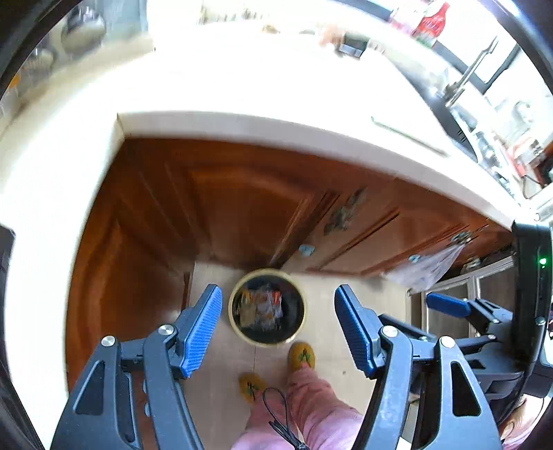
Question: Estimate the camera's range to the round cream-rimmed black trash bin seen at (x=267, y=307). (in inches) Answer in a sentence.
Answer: Measured from the camera, the round cream-rimmed black trash bin seen at (x=267, y=307) is 29.3 inches away.

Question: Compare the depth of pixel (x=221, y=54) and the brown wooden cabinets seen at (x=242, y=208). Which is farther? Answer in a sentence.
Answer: When pixel (x=221, y=54) and the brown wooden cabinets seen at (x=242, y=208) are compared by camera distance, the farther is the brown wooden cabinets seen at (x=242, y=208).

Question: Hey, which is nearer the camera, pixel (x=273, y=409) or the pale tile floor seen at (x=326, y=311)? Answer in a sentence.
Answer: Of pixel (x=273, y=409) and the pale tile floor seen at (x=326, y=311), nearest the camera position is pixel (x=273, y=409).

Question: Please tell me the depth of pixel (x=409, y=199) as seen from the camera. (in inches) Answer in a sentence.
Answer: The estimated depth of pixel (x=409, y=199) from the camera is 11.9 inches.

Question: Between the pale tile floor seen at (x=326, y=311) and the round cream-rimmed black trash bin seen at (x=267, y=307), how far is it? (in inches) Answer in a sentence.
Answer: Taking depth into account, the round cream-rimmed black trash bin seen at (x=267, y=307) and the pale tile floor seen at (x=326, y=311) are 11.0 inches apart.

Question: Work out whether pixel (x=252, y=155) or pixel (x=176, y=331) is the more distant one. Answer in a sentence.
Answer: Depth comparison of pixel (x=252, y=155) and pixel (x=176, y=331): the farther is pixel (x=252, y=155).

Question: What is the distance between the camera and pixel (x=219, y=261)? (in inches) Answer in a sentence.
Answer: The z-distance from the camera to pixel (x=219, y=261) is 31.4 inches.

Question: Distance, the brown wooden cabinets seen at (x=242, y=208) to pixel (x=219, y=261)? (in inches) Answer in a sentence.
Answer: As the crow flies, the brown wooden cabinets seen at (x=242, y=208) to pixel (x=219, y=261) is 18.7 inches.

